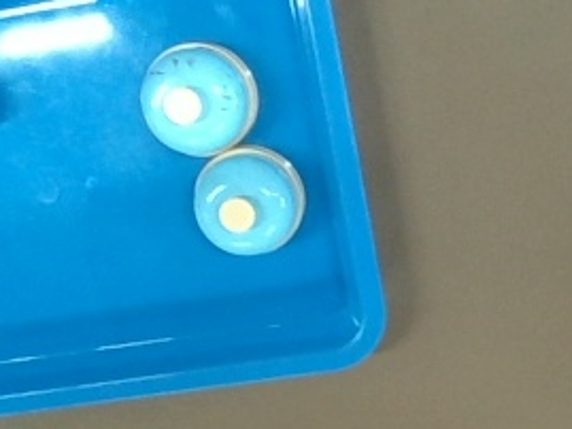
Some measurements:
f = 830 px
How far is the surface at x=173, y=423 to the surface at x=249, y=391 in cm?
~5.9 centimeters.
Range to the surface at x=249, y=391 in cm?
~54.3 centimeters.
In this picture, how far from the camera is the surface at x=368, y=232 in cm?
~47.2 centimeters.
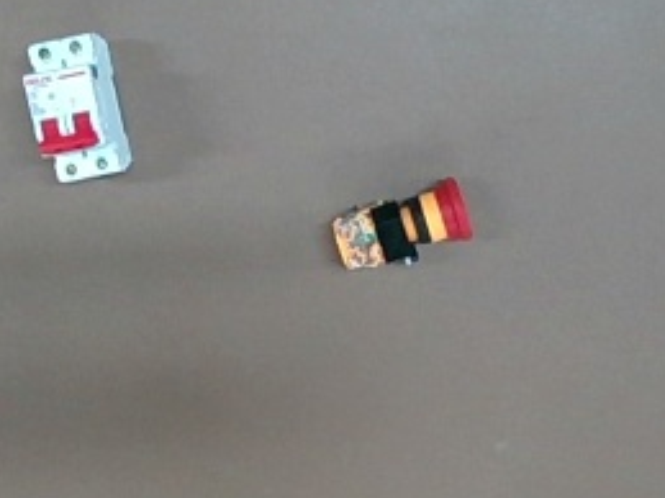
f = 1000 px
How far is the surface at x=80, y=334 to the surface at x=78, y=455 in cm?
~7.9 centimeters.
Range to the surface at x=157, y=160 in cm?
~59.1 centimeters.
In this picture, how far from the camera is the surface at x=376, y=463 in cm?
~62.4 centimeters.
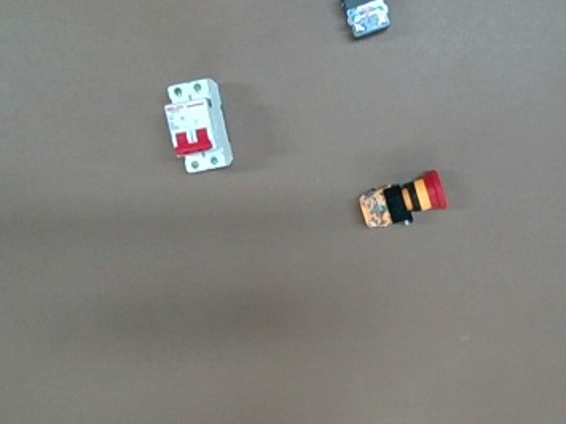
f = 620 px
How far is the surface at x=67, y=37 to the surface at x=340, y=163 in cm?
~27.7 centimeters.
Range to the surface at x=235, y=40 in cm?
~57.6 centimeters.
In this picture, how far from the camera is the surface at x=407, y=137 in cm?
~57.3 centimeters.
